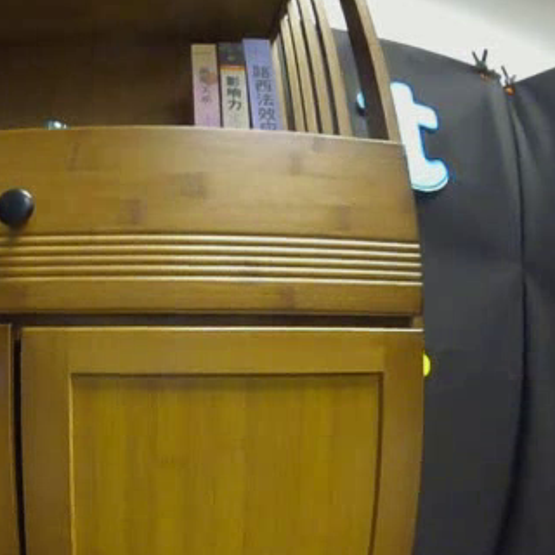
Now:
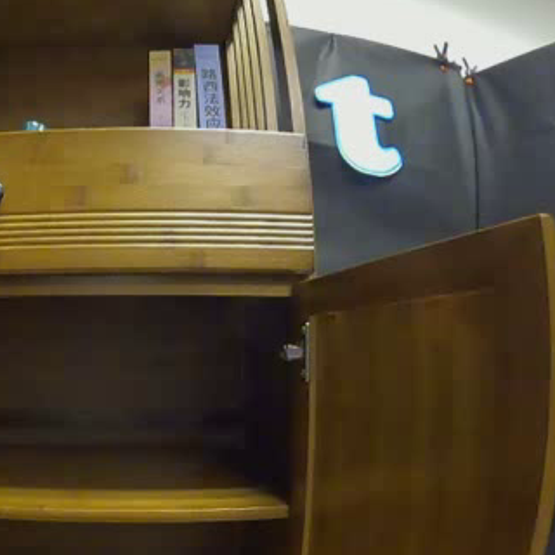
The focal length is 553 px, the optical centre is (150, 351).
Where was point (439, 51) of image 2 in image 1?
[478, 58]
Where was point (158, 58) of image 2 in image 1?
[201, 52]
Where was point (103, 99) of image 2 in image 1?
[135, 100]
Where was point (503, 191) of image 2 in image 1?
[549, 209]
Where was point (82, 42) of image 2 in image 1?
[109, 35]
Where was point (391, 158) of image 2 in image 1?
[437, 172]
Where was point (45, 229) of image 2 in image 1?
[88, 255]
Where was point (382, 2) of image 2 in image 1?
[416, 6]
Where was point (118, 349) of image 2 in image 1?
hidden
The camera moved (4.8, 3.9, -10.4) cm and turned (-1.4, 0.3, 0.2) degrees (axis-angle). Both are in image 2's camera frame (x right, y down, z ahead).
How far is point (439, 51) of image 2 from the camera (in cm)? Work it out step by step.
Match in image 1: (478, 58)
Lens distortion: too large to triangulate
Depth ≈ 112.4 cm
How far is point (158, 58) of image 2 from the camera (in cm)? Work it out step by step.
Match in image 1: (201, 52)
Lens distortion: too large to triangulate
Depth ≈ 71.3 cm
